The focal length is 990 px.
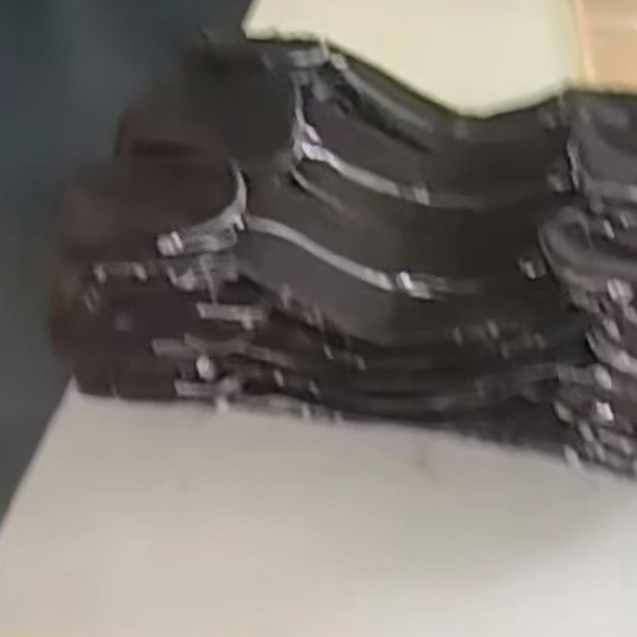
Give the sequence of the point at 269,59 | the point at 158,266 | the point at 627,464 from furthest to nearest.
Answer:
the point at 269,59 → the point at 627,464 → the point at 158,266

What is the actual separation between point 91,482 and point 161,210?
202mm

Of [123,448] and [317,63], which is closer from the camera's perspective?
[123,448]

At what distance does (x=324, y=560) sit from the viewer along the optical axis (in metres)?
0.71

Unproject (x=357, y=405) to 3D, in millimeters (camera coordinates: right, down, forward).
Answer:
(31, 68, 768)

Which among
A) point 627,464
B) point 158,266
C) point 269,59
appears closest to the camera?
point 158,266

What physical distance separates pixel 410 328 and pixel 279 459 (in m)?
0.14

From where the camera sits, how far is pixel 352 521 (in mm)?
727

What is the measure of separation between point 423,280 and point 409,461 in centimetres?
14.1

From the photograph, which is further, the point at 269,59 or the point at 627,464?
the point at 269,59

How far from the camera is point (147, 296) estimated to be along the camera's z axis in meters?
0.70

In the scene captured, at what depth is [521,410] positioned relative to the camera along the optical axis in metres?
0.76

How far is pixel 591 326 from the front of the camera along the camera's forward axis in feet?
2.32

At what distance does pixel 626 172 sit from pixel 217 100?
0.34 metres

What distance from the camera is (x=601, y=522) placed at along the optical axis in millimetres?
724

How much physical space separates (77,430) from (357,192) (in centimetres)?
29.8

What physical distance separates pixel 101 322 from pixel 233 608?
0.22 metres

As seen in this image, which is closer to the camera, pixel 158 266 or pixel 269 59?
pixel 158 266

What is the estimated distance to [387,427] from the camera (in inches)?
30.53

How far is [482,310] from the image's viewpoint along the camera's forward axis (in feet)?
2.40

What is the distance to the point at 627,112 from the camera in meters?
0.90

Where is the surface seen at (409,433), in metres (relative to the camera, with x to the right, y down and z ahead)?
(0.072, 0.091, 0.775)

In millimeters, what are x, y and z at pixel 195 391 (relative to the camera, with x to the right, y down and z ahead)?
(-96, 57, 774)
